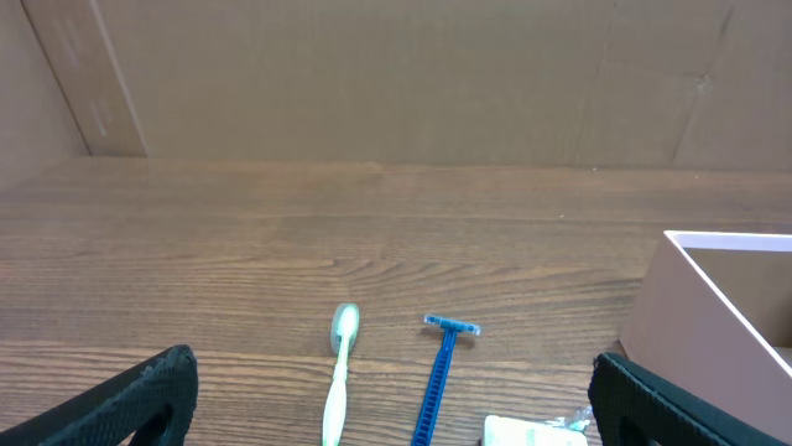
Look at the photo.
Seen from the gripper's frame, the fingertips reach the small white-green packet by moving 59mm right, 133mm down and 84mm forward.
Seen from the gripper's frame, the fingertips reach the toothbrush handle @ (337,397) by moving 38mm left, 141mm down and 112mm forward.
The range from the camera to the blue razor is 309mm.
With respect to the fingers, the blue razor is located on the right.
